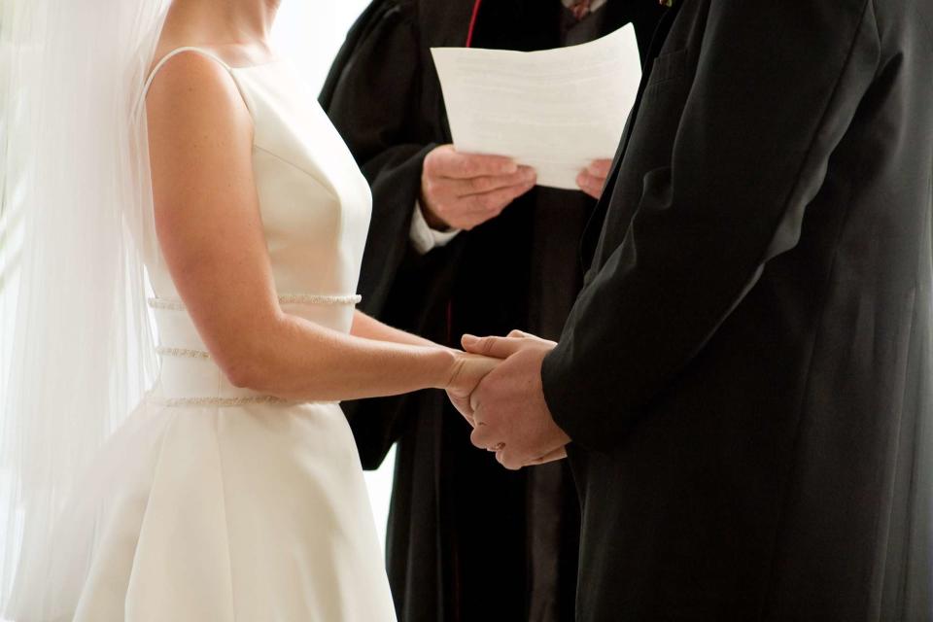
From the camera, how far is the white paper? 6.1 ft.
